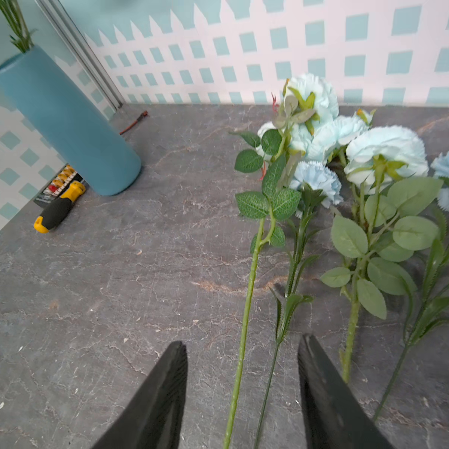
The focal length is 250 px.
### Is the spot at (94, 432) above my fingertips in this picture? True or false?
False.

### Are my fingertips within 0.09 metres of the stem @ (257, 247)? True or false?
False.

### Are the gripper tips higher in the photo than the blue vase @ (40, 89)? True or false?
False.

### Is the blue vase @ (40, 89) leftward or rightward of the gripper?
Left.

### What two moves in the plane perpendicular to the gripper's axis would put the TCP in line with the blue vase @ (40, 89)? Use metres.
Left 0.269 metres and up 0.081 metres.

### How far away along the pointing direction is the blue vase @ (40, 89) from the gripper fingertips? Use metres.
0.309 metres.

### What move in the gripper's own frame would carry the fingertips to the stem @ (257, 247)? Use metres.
Right 0.019 metres, down 0.058 metres and forward 0.164 metres.

